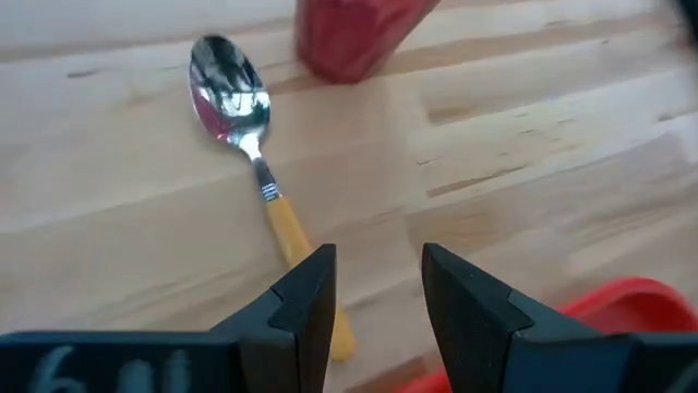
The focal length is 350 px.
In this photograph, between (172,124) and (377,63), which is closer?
(172,124)

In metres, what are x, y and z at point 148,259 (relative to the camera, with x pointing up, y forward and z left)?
(-0.031, 0.185, 0.107)

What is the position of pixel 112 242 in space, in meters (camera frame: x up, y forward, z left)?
(-0.023, 0.181, 0.124)

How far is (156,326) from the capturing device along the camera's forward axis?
0.180m

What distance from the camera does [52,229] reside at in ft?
0.574

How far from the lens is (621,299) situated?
255 millimetres

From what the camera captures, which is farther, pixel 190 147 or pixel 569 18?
pixel 569 18

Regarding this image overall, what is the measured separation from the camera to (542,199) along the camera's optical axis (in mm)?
266

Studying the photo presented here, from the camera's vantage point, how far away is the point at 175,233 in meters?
0.191

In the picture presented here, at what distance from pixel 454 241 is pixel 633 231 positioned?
0.169 metres

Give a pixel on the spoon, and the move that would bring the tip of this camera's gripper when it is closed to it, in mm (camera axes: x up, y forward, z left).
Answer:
[263,175], offset (33, 98, 62)

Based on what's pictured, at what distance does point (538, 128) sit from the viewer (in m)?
0.278

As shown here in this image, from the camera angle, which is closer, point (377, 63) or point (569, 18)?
point (377, 63)

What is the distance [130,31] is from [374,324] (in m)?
0.225

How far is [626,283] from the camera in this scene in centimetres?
24.7

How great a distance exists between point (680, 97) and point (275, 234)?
0.401m

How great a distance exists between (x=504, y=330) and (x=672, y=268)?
0.335 m

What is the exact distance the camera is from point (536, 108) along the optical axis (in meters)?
0.282
